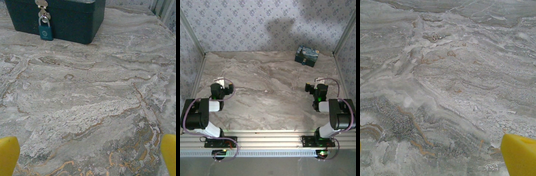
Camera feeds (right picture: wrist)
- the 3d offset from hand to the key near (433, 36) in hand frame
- right by 0.7 cm, up by 4.3 cm and forward by 21.1 cm
